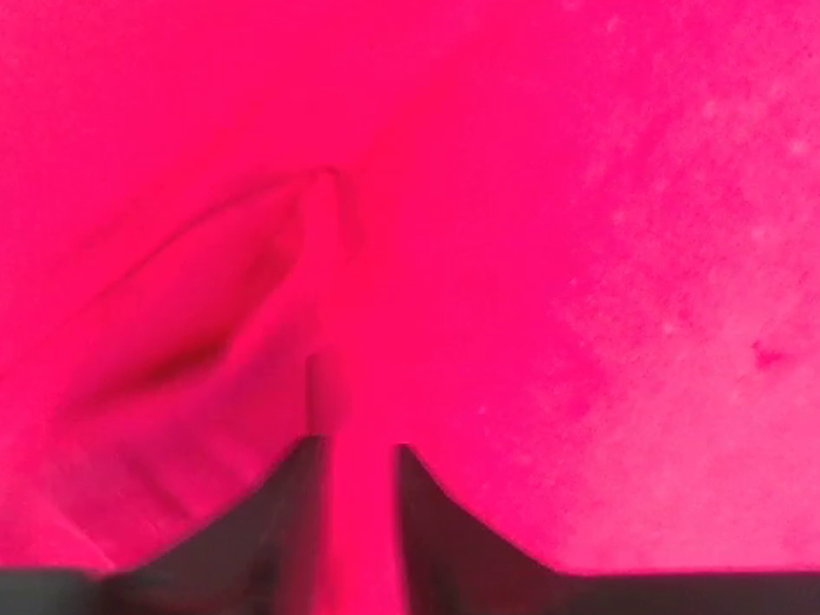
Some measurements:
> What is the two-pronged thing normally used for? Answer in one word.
Grasping
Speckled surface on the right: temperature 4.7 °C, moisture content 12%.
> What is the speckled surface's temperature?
The speckled surface's temperature is 4.7 °C.
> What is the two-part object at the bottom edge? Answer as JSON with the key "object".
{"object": "gripper jaws"}
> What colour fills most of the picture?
Most of the picture is bright pinkish red.
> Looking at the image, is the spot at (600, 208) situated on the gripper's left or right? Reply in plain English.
The side of the gripper that the spot at (600, 208) is on is the right.
